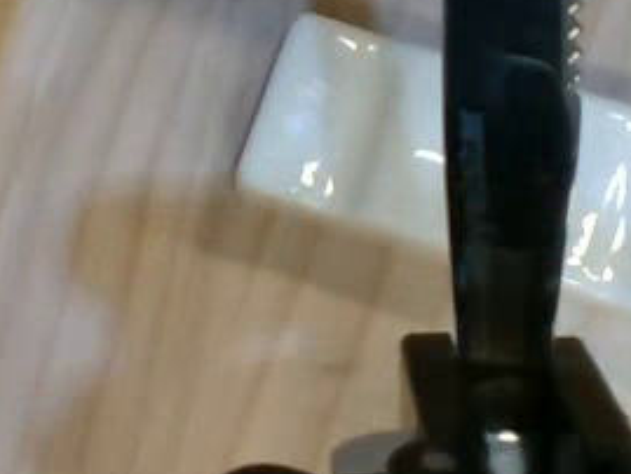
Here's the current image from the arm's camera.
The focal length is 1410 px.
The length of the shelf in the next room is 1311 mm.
From this vantage point, how far off is the point near 507,57?
0.164 meters

distance camera the spot at pixel 15,411
0.329 meters

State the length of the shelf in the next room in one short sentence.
The shelf in the next room is 1311 mm long.

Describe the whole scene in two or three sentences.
A glossy white object lies on a light wooden surface with visible grain, and shadows fall across the wood. A dark, shiny elongated part extends down the right side of the view and covers some of the white object. The image is somewhat blurry.

how far the point near 507,57 from the spot at pixel 52,263
0.188 meters

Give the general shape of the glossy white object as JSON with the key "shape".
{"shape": "rectangular with rounded corners"}

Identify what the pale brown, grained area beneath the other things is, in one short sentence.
It is a wooden surface.

Does the spot at pixel 477,367 appear closer to the camera than the spot at pixel 233,57 in this picture? Yes or no?
yes

